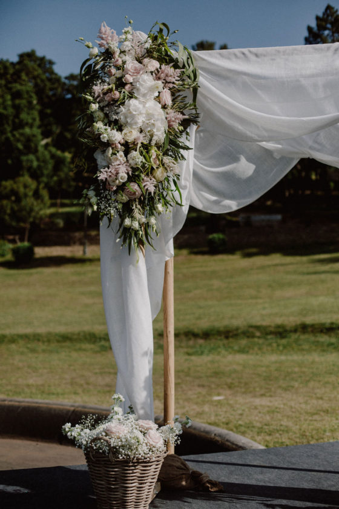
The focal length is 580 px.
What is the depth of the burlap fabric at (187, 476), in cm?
321.1
